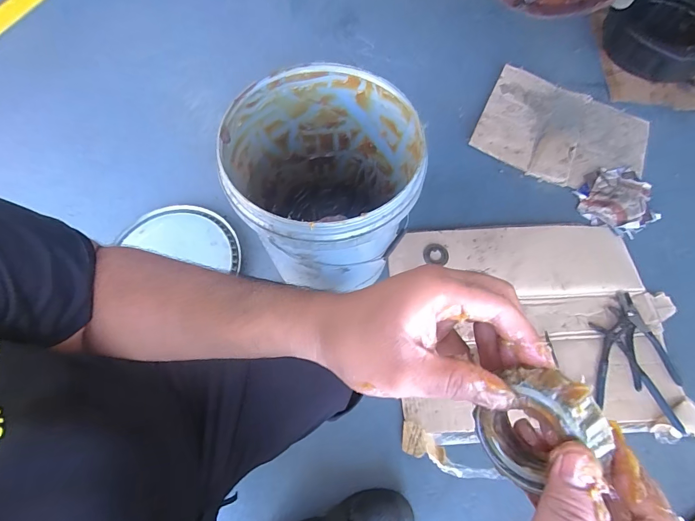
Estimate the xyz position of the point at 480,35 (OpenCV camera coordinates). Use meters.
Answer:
(0.482, -0.815, 1.334)

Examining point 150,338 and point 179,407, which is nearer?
point 150,338

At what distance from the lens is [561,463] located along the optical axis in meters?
0.18

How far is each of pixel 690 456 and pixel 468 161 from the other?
2.621ft

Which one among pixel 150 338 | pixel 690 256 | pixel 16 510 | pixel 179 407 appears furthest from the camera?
pixel 690 256

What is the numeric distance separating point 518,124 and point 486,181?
0.24m

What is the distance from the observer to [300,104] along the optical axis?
2.181 ft

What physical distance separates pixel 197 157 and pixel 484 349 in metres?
1.00

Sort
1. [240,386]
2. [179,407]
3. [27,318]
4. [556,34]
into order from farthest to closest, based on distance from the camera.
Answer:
[556,34]
[240,386]
[179,407]
[27,318]

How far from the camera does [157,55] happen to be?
1189 millimetres

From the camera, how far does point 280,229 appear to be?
1.639ft

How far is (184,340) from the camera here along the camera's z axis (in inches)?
10.97

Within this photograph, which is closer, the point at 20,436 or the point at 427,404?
the point at 20,436

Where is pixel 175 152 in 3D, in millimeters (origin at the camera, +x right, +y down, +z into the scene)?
(-480, -302, 1028)

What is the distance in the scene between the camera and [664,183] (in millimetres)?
1027

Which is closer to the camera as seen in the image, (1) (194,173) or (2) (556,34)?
(1) (194,173)

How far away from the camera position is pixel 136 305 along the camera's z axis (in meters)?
0.28

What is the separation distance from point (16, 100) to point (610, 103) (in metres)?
1.93

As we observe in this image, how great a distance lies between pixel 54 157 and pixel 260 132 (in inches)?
33.01

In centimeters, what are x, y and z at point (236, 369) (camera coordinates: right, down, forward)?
(-12.9, 12.6, 42.7)

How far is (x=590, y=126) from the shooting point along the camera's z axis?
1088 millimetres

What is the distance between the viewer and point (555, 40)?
1306 mm

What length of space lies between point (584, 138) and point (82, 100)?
153.8 cm
